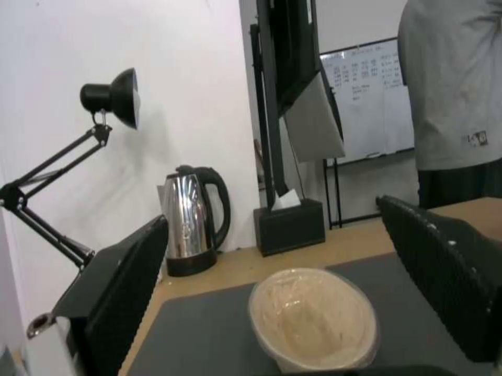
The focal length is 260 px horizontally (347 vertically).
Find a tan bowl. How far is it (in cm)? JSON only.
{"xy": [314, 321], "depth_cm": 37.7}
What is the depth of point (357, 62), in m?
2.625
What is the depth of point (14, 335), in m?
0.844
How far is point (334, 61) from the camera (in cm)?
261.4
